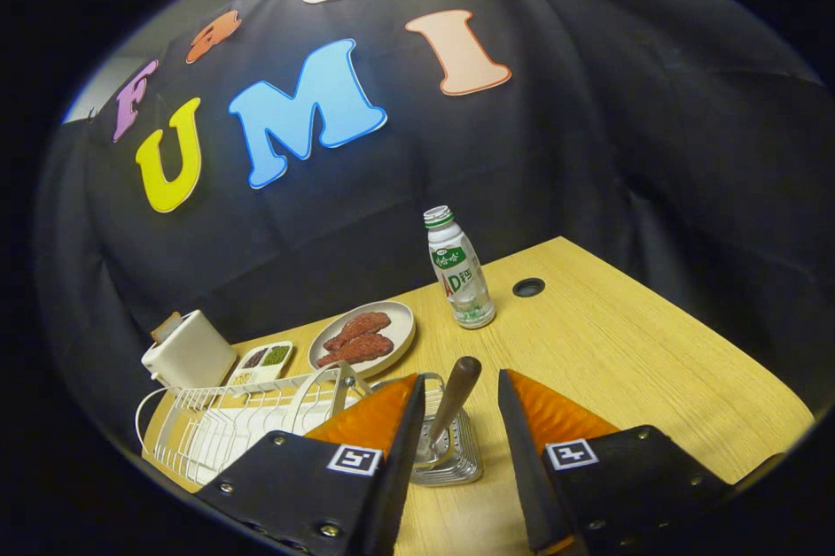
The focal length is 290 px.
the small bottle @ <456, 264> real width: 0.06 metres
